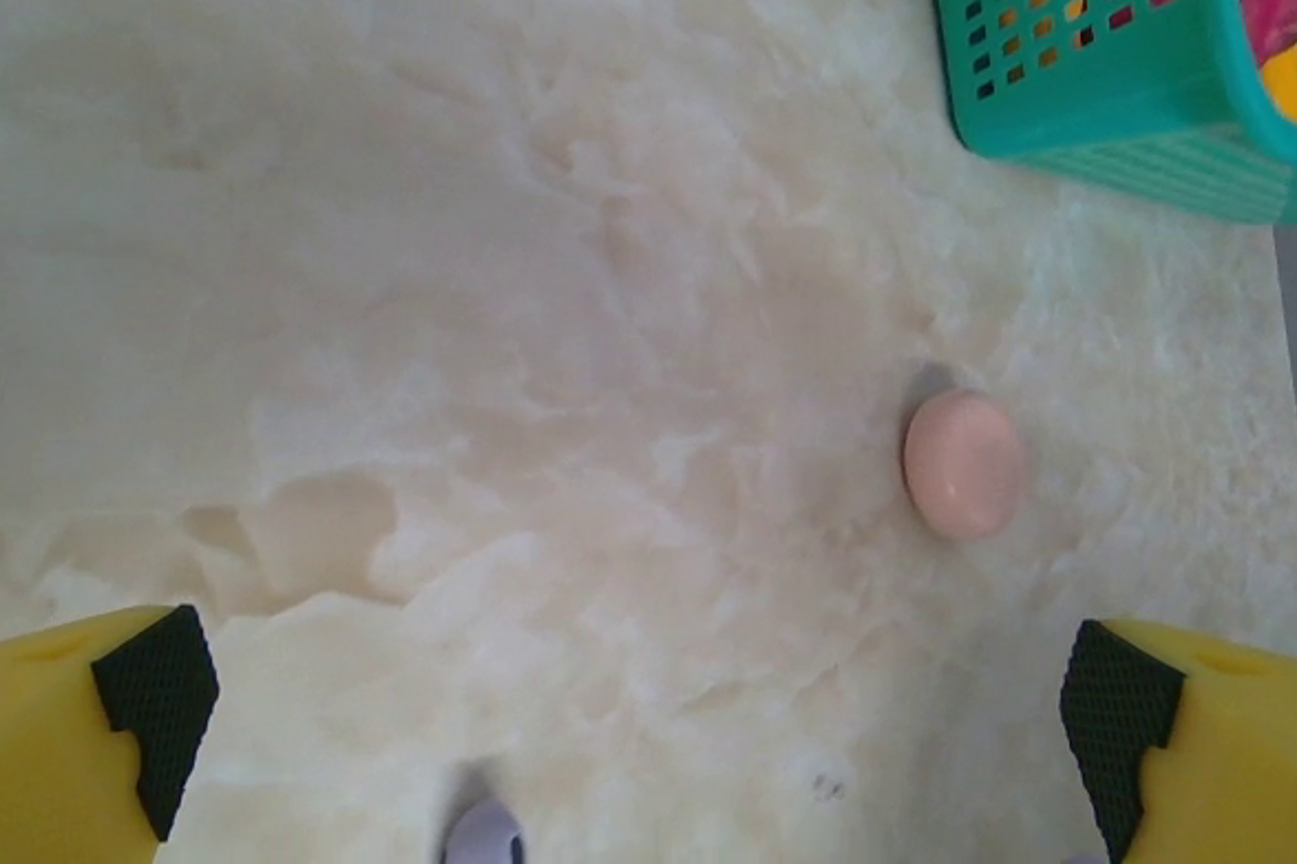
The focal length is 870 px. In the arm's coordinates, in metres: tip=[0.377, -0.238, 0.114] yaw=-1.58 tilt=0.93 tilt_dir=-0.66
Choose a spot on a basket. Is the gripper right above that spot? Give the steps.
Basket: pixel (1099, 62)
Spot straight below the gripper: (317, 609)
Error right in the image ≈ 0.208 m
Error up in the image ≈ 0.163 m
Image right, in the arm's axes = (cos(yaw), sin(yaw)) = (cos(-1.58), sin(-1.58)) = (-0.009, -1.000)
Image up, in the arm's axes = (-sin(yaw), cos(yaw)) = (1.000, -0.009)
Move = error right × image right + error up × image up = 0.208 × (-0.009, -1.000) + 0.163 × (1.000, -0.009) = (0.161, -0.209) m
New position = tip + move = (0.377, -0.238) + (0.161, -0.209) = (0.538, -0.447) m
Length of the move = √(0.161² + (-0.209)²) = 0.264 m
Lined up (within 0.02 m)? 0.264 ≥ 0.02, so no
